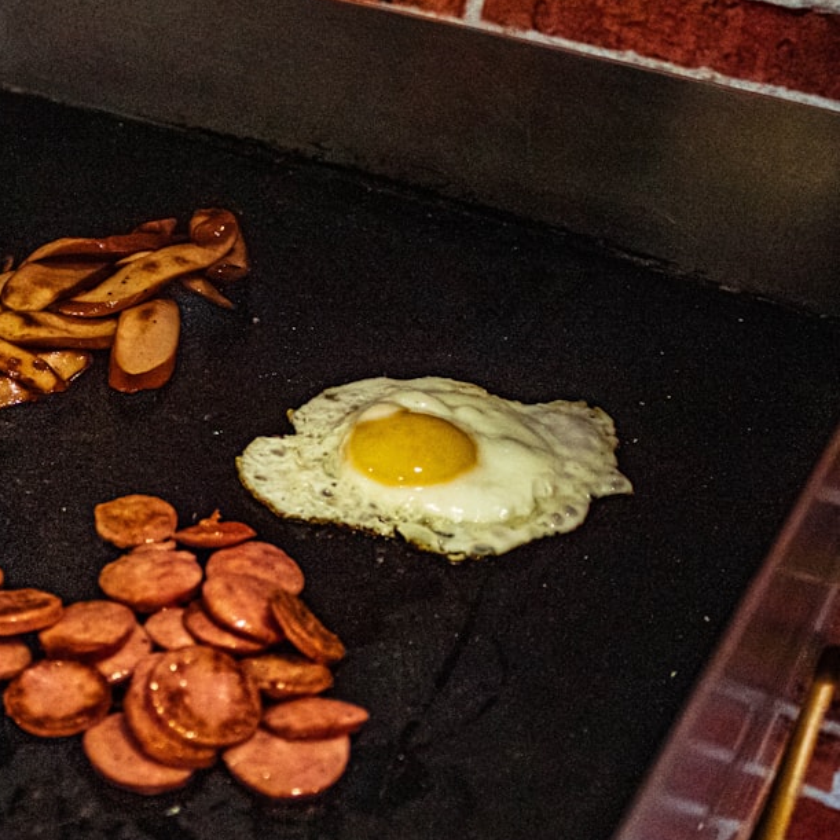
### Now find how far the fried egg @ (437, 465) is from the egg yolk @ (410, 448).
Roughly 1.1 cm.

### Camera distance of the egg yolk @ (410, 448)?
Roughly 66.8 cm.

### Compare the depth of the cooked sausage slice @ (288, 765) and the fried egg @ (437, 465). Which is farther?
The fried egg.

